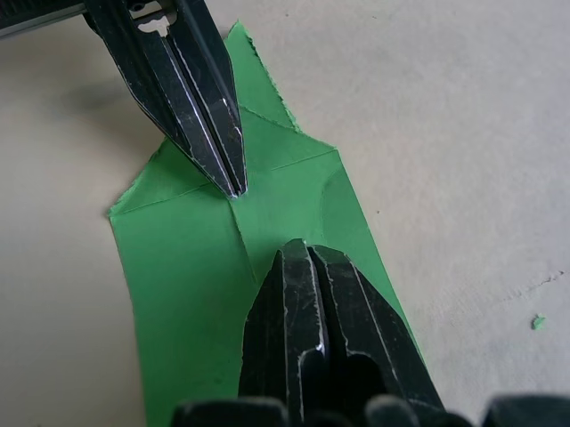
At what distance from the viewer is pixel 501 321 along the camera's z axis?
97 millimetres

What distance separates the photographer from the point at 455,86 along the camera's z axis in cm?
12.9

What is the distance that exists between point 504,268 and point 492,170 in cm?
3.4

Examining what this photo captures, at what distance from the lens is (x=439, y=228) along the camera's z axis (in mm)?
108

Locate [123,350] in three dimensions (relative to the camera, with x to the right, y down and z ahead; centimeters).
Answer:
(-4.4, 3.8, 9.3)

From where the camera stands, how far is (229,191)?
110 mm

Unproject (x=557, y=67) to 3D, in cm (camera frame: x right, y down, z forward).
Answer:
(10.3, -5.5, 13.0)

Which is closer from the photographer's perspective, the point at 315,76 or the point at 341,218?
the point at 341,218

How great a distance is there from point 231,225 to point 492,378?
8.4cm

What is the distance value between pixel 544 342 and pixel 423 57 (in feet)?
0.348

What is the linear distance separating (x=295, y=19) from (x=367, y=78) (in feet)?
0.139

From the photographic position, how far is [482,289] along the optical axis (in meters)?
0.100

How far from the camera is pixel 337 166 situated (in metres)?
0.117

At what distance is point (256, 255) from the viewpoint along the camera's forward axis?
4.14 inches

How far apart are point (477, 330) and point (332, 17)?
0.130 meters

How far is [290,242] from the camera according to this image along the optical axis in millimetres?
102

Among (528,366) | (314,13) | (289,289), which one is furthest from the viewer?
(314,13)

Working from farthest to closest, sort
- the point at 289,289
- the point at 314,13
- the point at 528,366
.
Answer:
the point at 314,13
the point at 528,366
the point at 289,289

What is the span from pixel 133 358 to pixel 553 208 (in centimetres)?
13.3

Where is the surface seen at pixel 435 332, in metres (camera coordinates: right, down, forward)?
(0.042, 0.034, 0.096)

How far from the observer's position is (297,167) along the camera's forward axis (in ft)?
0.383

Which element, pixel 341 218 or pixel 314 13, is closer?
pixel 341 218

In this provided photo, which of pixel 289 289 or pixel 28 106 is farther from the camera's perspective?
pixel 28 106
